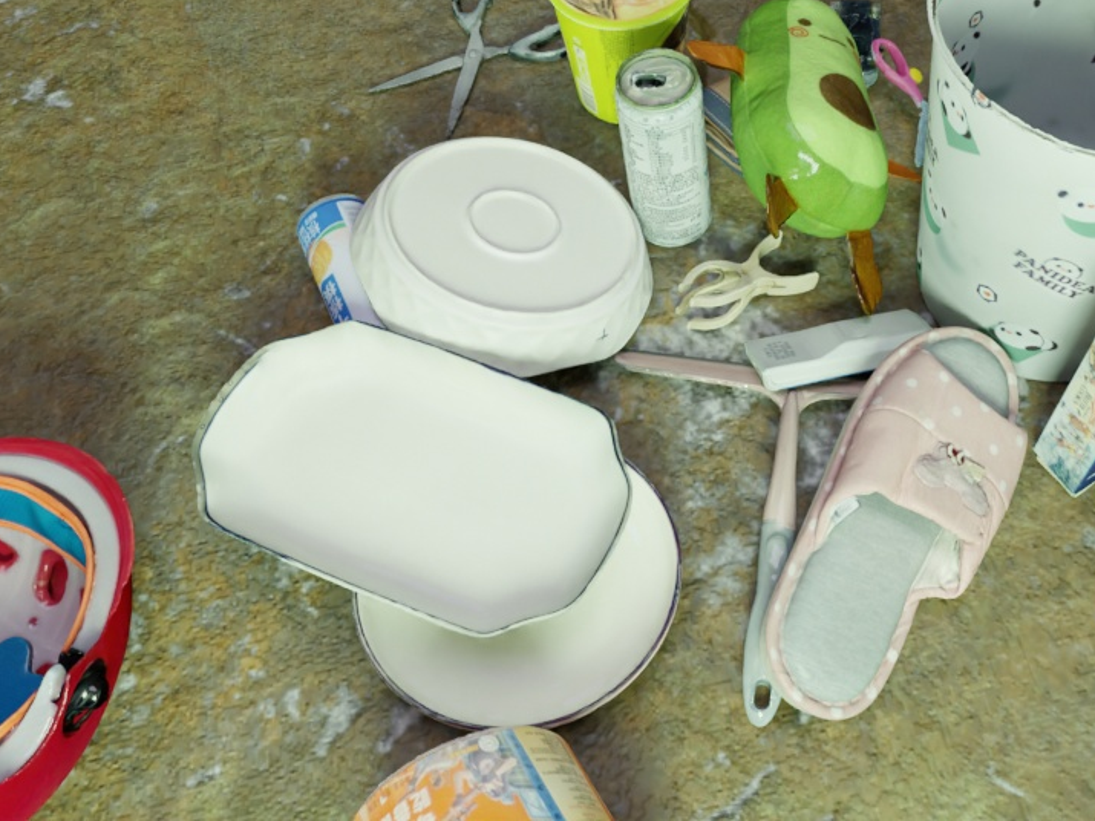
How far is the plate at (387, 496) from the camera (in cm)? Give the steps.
Endpoints: (211, 404), (606, 557)
True span ≈ 25.2 cm
Span in pixels = sqrt((606 - 211)^2 + (557 - 404)^2) = 424 px
Focal length ≈ 1410 px
Depth = focal length * true span / span in pixels = 1410 * 25.2 / 424 = 83.8 cm
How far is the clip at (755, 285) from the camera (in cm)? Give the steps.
Endpoints: (688, 328), (817, 273)
True span ≈ 9.8 cm
Span in pixels = sqrt((817 - 688)^2 + (328 - 273)^2) = 140 px
Depth = focal length * true span / span in pixels = 1410 * 9.8 / 140 = 98.7 cm
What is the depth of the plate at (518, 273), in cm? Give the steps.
Endpoints: (350, 260), (650, 260)
True span ≈ 20.3 cm
Span in pixels = 650 - 350 = 300 px
Depth = focal length * true span / span in pixels = 1410 * 20.3 / 300 = 95.4 cm
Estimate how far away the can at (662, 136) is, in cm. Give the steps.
Endpoints: (654, 48), (671, 247)
True span ≈ 13.8 cm
Span in pixels = sqrt((671 - 654)^2 + (247 - 48)^2) = 200 px
Depth = focal length * true span / span in pixels = 1410 * 13.8 / 200 = 97.3 cm
